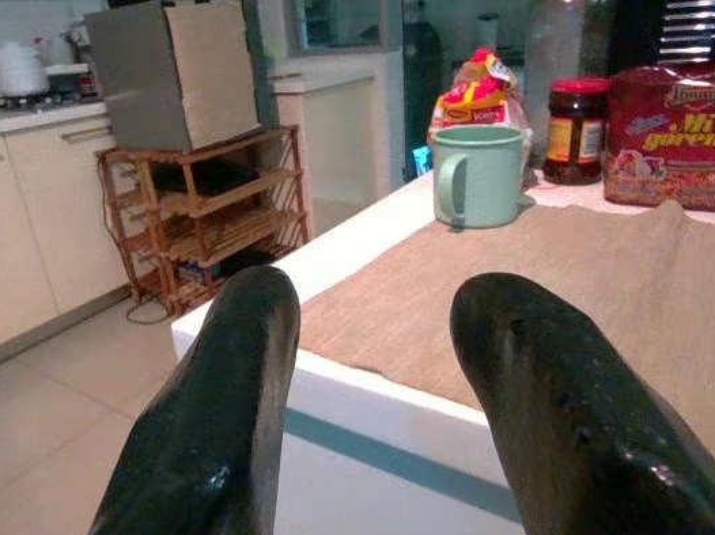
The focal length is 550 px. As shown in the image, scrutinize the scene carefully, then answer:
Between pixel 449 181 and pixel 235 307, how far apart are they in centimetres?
40.0

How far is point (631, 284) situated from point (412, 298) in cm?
14.4

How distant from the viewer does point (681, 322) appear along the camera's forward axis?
32.5 cm

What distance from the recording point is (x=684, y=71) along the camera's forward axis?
470 mm

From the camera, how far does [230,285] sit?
95 mm

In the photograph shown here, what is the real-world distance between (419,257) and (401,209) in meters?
0.124

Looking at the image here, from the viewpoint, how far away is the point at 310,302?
38.3 cm

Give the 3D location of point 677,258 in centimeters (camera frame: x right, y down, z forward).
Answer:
(22.6, -0.6, 39.8)

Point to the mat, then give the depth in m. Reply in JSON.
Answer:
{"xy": [634, 287], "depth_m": 0.368}

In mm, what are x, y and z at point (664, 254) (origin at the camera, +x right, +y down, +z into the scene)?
(221, -10, 406)

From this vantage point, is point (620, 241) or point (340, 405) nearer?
point (340, 405)

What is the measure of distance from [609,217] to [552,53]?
0.730 ft

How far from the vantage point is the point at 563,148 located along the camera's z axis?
56.8 cm

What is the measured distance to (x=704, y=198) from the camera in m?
0.477

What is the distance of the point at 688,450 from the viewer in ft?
0.204

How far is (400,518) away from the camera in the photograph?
1.045 feet

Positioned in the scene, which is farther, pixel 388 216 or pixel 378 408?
pixel 388 216

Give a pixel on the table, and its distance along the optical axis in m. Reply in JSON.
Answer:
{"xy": [348, 409], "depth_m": 0.298}

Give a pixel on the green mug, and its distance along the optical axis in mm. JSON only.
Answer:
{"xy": [479, 174], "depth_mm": 464}

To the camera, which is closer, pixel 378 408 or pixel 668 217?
pixel 378 408
